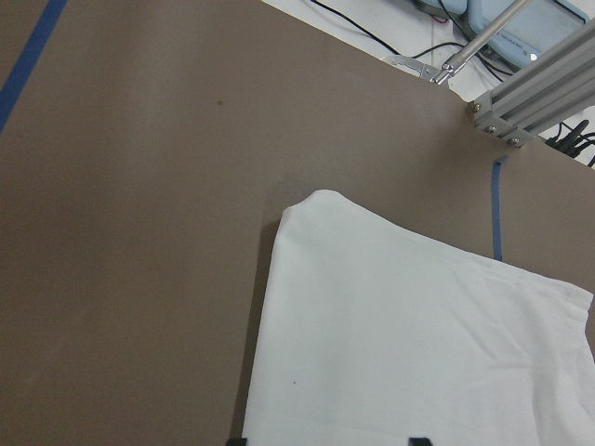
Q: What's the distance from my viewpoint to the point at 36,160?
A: Roughly 25.3 centimetres
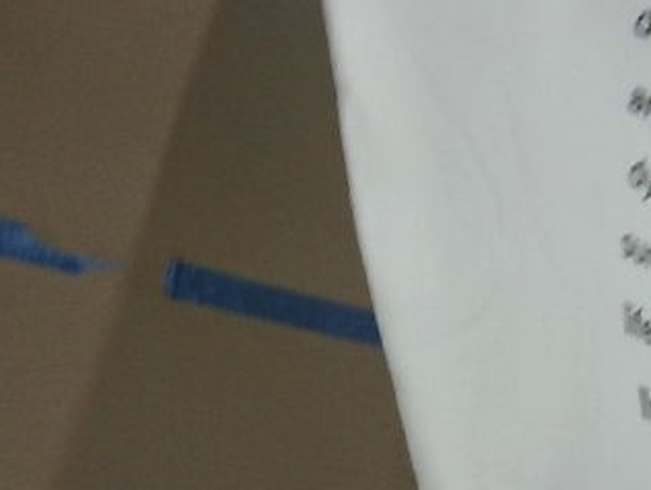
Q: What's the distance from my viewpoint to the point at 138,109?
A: Roughly 26.4 centimetres
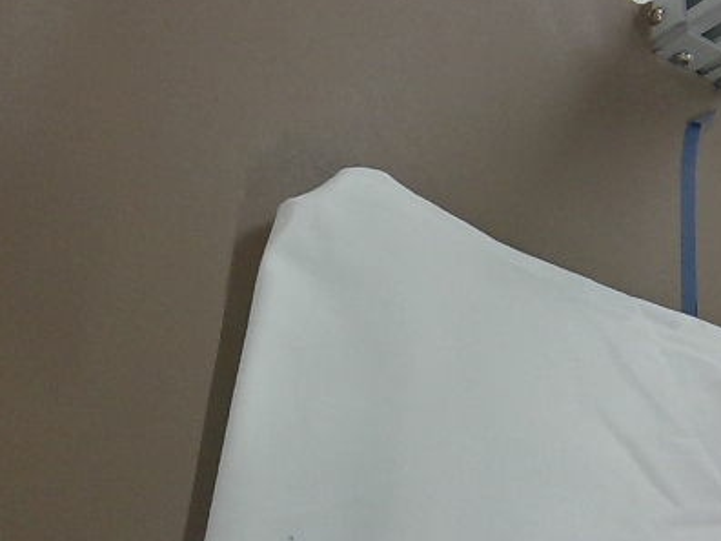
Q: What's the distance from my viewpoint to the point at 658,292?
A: Roughly 40.4 centimetres
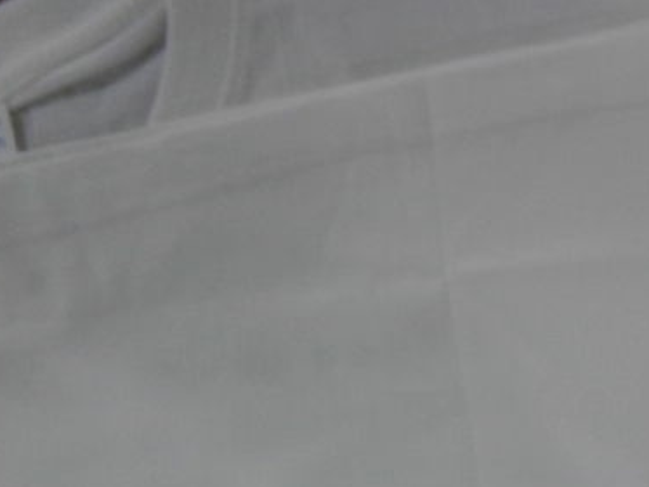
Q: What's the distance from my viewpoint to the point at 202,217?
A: Roughly 27.4 centimetres
